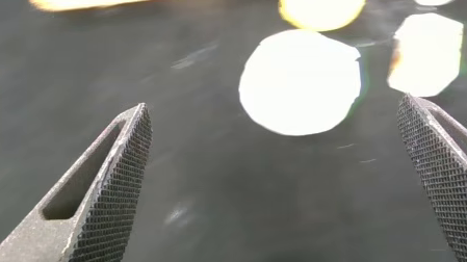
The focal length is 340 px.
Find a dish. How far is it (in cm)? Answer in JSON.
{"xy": [301, 81], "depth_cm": 34.0}
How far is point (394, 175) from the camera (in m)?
0.317
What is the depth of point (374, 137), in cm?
33.4
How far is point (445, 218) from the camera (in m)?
0.095
